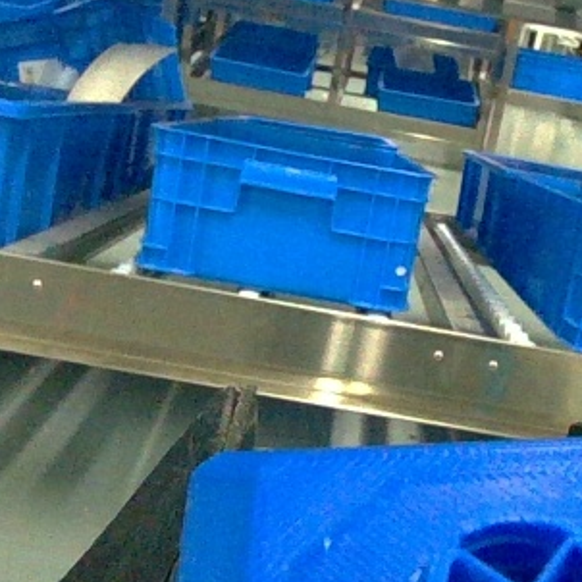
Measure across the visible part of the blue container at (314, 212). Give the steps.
True size ≈ 28.9 cm
Opposite edges: (153, 184), (416, 231)
Apparent size = √((416 − 153)² + (231 − 184)²) = 267 px
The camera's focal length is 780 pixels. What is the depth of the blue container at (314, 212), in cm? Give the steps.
Depth = focal length × true size / apparent size = 780 × 28.9 / 267 = 84.4 cm
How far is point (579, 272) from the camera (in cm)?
87.1
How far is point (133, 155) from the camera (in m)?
1.277
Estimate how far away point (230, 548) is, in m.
0.068
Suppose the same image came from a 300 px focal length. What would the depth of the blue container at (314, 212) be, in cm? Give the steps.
Depth = focal length × true size / apparent size = 300 × 28.9 / 267 = 32.5 cm
